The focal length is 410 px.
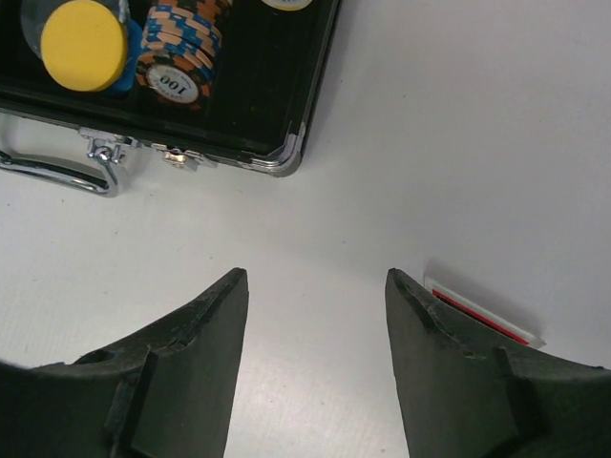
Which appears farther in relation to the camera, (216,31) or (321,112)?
(321,112)

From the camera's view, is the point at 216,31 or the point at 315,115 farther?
the point at 315,115

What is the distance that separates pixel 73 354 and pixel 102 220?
8.4 centimetres

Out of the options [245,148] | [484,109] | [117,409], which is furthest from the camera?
[484,109]

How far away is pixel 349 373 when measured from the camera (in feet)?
0.755

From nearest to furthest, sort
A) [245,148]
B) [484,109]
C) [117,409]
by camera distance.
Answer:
[117,409] < [245,148] < [484,109]

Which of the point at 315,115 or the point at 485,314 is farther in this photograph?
the point at 315,115

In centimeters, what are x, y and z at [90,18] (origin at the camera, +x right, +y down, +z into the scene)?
(-11.8, -11.6, 22.9)

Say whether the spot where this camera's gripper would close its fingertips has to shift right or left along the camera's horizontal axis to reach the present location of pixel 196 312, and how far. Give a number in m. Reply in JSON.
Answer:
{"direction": "left", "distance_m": 0.031}

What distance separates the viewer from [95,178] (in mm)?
251

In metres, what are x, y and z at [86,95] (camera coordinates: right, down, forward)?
(-0.123, -0.075, 0.235)

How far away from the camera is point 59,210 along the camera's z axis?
0.861 feet

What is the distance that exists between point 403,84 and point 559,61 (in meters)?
0.085

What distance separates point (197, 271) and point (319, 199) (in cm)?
8.4

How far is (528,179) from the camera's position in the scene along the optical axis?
21.9 centimetres

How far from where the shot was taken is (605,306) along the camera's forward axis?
0.210 meters

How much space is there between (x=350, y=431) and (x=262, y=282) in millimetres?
97

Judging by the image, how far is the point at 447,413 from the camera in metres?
0.079

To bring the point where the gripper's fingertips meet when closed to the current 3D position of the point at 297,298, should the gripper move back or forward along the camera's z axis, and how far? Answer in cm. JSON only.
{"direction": "forward", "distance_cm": 8.7}

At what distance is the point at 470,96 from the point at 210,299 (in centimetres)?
18.8

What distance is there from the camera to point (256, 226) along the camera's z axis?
24.2cm

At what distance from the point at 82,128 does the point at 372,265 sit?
0.566 feet

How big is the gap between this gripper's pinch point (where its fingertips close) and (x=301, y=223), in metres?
0.091

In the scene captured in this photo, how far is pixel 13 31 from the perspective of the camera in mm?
253

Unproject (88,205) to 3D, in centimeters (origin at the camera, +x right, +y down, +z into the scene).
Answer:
(-13.4, -1.4, 25.9)

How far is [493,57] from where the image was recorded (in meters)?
0.224

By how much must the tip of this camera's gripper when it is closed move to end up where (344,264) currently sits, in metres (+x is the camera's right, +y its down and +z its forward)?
(0.018, 0.003, 0.084)
